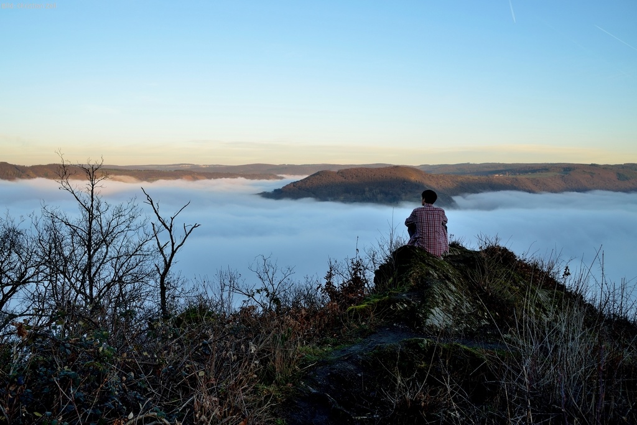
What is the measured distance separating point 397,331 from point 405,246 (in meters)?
2.37

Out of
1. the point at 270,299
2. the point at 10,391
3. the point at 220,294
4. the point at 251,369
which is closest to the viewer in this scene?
the point at 10,391

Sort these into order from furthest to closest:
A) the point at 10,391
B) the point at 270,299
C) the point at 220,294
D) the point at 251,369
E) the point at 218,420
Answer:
the point at 270,299 → the point at 220,294 → the point at 251,369 → the point at 218,420 → the point at 10,391

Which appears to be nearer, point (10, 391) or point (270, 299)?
point (10, 391)

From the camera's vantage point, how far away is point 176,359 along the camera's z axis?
4.06 m

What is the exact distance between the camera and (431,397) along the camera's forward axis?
439 centimetres

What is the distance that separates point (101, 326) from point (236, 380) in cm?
128

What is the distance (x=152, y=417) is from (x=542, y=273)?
9.32m

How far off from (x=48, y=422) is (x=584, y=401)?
3.78m

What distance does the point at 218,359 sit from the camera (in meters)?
4.45

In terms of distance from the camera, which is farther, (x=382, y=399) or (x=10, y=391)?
(x=382, y=399)

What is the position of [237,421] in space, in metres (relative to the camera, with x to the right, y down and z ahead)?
(-0.67, 1.72, 3.94)

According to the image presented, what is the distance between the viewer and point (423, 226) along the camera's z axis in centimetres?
909

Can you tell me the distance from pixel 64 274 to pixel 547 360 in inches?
198

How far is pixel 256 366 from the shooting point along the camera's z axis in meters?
4.71

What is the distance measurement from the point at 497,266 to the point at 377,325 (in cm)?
326

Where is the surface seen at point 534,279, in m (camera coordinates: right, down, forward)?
(4.63, 1.44, 10.30)

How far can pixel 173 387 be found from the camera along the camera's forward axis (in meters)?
3.92

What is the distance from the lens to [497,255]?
10680mm

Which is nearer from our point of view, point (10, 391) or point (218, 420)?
point (10, 391)

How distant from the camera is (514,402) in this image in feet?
13.5

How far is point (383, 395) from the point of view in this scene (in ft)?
15.5

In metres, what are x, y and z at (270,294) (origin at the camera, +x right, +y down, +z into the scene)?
(-0.83, 1.40, 8.25)
